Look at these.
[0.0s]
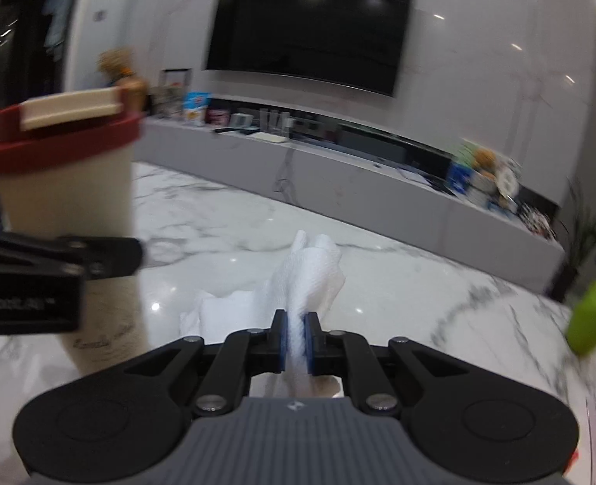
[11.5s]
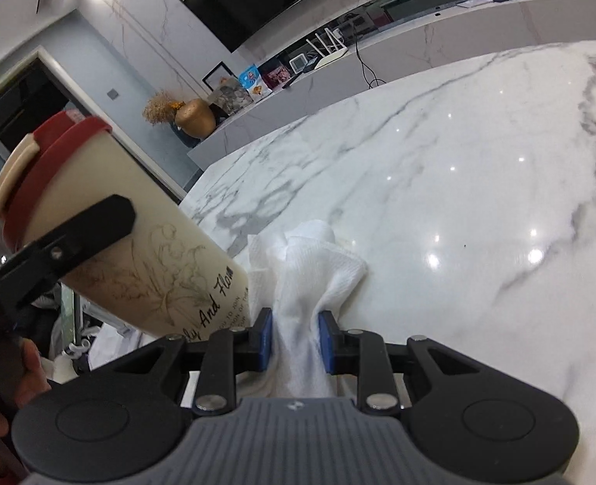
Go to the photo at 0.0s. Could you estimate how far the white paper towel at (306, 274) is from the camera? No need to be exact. 149 millimetres.
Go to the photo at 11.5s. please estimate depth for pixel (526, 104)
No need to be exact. 193 millimetres.
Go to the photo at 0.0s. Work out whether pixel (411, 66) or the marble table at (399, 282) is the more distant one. Pixel (411, 66).
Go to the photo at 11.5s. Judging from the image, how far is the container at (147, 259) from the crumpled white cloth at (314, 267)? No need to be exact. 88 millimetres.
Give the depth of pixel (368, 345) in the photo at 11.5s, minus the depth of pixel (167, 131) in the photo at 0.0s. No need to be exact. -1607 millimetres.
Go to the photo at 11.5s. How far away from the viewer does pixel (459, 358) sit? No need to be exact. 73 millimetres.
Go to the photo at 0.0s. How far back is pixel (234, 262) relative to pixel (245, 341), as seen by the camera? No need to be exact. 225 millimetres.
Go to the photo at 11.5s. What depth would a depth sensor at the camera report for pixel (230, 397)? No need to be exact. 59 millimetres.
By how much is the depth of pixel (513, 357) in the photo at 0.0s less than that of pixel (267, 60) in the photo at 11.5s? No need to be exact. 1476 millimetres.
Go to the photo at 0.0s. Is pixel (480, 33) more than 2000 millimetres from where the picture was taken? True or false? False.
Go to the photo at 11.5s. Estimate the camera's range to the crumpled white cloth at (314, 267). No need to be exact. 154 millimetres.
